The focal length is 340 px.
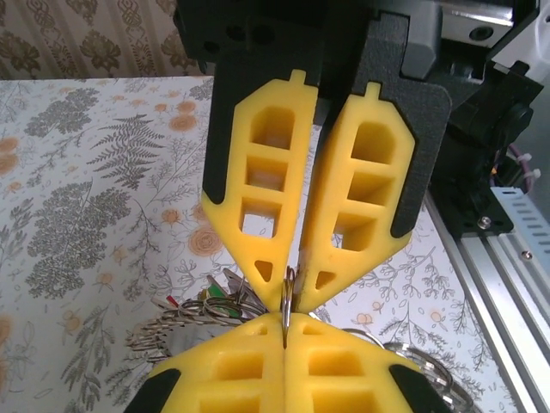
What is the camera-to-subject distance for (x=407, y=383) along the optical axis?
58 millimetres

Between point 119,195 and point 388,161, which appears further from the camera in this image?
point 119,195

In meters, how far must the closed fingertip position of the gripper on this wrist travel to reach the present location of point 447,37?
0.10

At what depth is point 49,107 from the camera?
514 millimetres

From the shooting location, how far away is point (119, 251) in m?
0.35

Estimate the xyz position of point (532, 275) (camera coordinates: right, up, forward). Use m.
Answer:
(0.259, -0.070, 0.338)

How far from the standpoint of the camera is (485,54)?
104 millimetres

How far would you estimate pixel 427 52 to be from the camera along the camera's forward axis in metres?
0.09

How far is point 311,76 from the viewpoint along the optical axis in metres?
0.09

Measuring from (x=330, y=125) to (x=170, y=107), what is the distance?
1.532ft

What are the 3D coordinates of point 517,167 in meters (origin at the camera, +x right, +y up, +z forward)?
(0.315, 0.052, 0.434)

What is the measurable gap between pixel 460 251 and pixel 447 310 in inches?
2.97

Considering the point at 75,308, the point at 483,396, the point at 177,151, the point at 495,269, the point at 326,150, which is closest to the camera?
the point at 326,150

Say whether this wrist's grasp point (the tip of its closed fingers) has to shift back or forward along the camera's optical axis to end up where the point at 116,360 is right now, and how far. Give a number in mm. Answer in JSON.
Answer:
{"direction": "forward", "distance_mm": 187}

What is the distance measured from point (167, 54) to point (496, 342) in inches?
25.21

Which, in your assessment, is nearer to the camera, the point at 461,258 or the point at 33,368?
the point at 33,368

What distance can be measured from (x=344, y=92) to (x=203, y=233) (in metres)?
0.30

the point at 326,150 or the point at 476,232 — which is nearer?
the point at 326,150

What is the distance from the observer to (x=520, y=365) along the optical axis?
28.2 cm

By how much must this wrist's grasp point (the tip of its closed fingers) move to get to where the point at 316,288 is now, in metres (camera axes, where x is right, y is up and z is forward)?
(0.009, 0.011, 0.001)

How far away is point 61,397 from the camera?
0.862 feet

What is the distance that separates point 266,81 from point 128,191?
36.6cm

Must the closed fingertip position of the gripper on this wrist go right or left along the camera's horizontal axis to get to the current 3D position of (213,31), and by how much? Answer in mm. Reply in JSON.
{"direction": "left", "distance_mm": 21}

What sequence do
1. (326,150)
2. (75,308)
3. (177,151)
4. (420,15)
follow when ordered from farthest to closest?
(177,151), (75,308), (326,150), (420,15)

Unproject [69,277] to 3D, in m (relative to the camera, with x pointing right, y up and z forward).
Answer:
(-0.208, -0.070, 0.330)

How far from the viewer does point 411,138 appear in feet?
0.29

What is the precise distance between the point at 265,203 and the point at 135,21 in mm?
609
